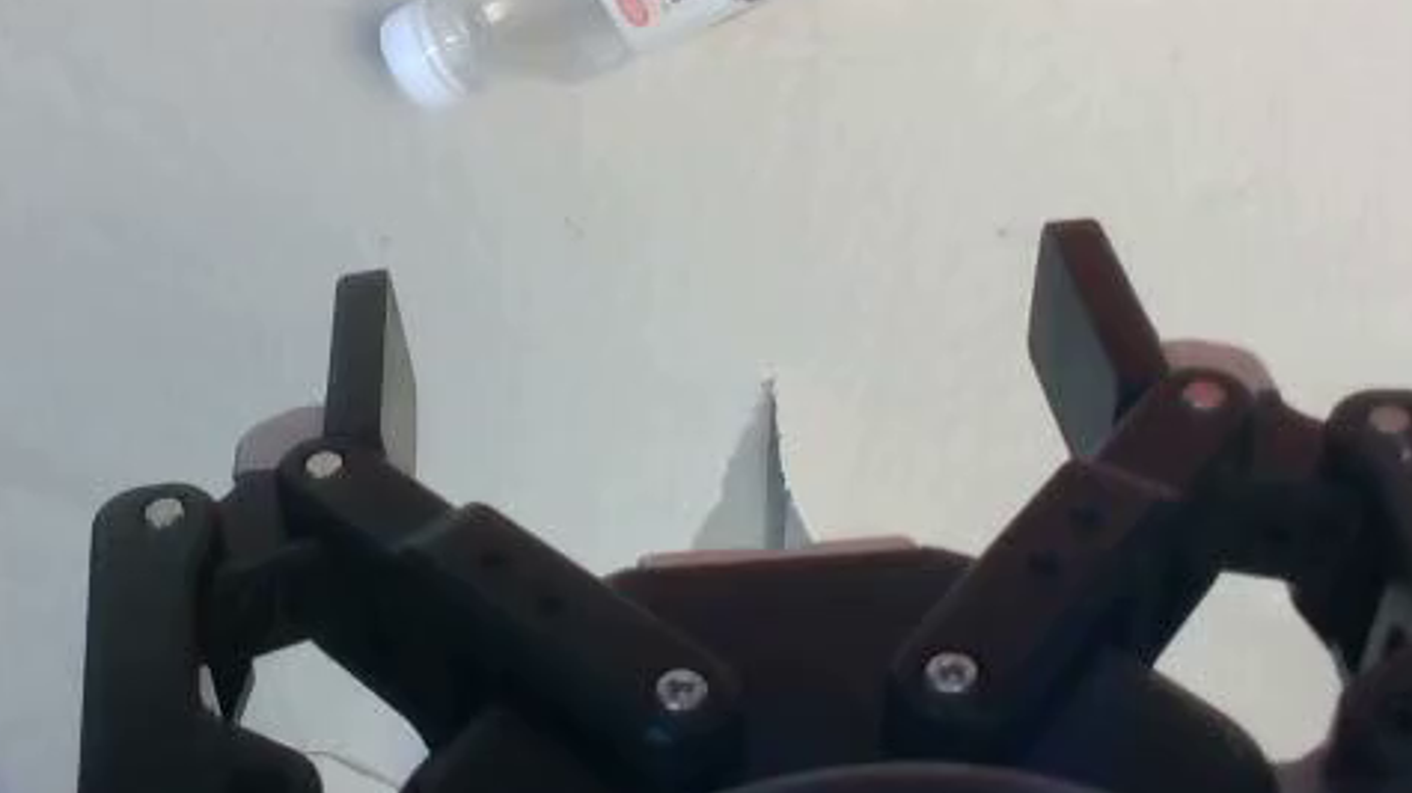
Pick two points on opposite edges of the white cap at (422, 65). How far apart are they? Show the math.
Physical size ≈ 3.3 cm
Endpoints: (396, 7), (441, 107)
Size in the image = √((441 − 396)² + (107 − 7)²) = 110 px
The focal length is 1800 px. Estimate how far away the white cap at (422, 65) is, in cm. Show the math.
Distance = focal length × physical size / size in the image = 1800 × 3.3 / 110 = 54.0 cm
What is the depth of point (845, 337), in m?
0.683
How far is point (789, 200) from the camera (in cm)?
63.9
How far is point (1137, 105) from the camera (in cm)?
60.9
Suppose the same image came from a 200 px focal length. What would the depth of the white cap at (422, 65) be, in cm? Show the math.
Distance = focal length × physical size / size in the image = 200 × 3.3 / 110 = 6.0 cm
